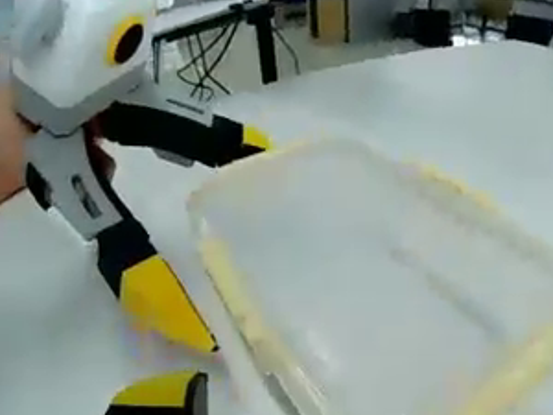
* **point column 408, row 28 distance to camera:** 185.0 in
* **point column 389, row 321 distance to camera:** 7.8 in
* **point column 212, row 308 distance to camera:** 9.2 in
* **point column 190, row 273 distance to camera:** 10.5 in
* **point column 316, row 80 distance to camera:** 25.2 in
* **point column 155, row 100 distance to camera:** 9.2 in
